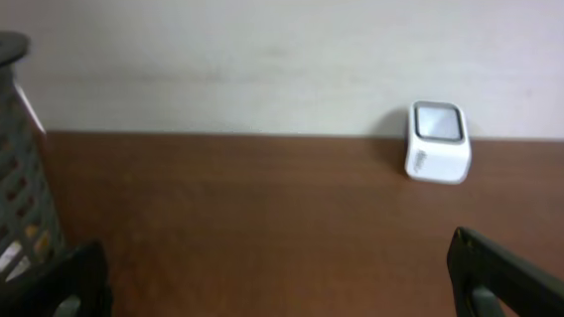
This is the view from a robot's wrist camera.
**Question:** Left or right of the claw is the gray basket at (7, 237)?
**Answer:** left

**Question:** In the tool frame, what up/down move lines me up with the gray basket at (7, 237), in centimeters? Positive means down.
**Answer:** 12.2

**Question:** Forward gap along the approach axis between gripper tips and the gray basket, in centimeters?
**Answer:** 13.4

